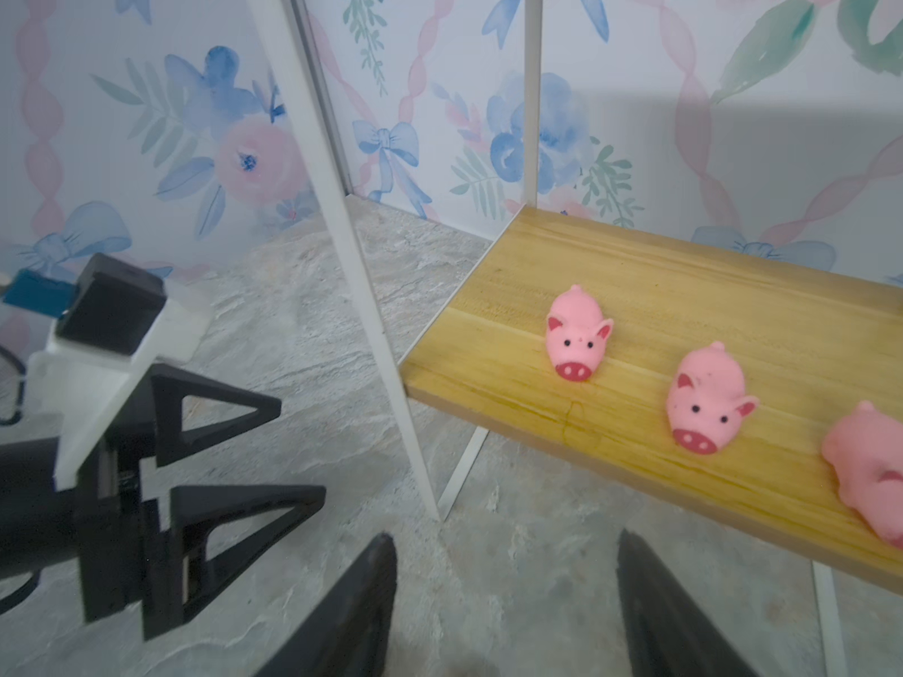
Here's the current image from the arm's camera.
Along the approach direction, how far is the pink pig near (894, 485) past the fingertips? Approx. 36 millimeters
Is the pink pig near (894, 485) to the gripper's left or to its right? Right
